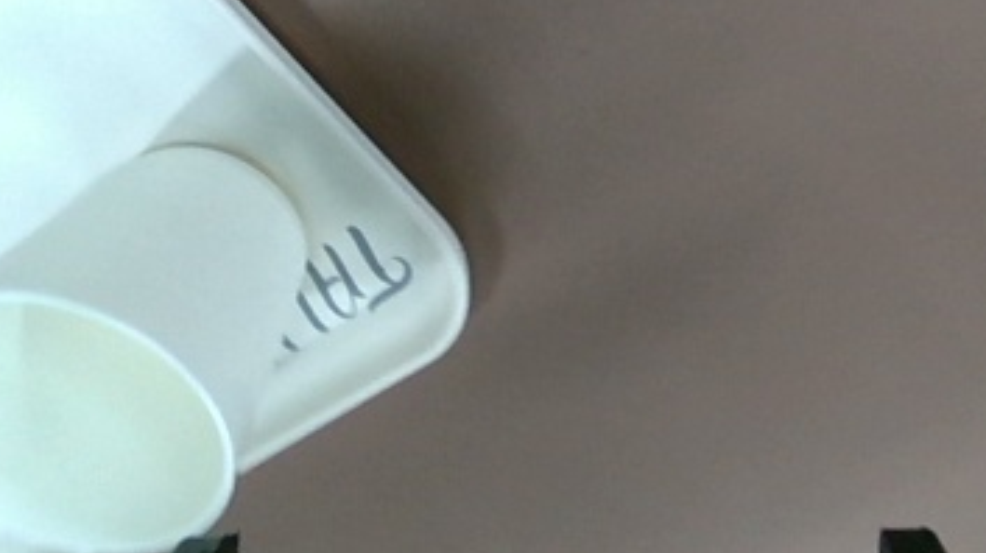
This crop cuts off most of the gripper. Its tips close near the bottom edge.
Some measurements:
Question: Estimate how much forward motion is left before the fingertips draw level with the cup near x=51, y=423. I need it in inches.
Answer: approx. 4.0 inches

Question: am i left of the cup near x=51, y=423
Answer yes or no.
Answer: no

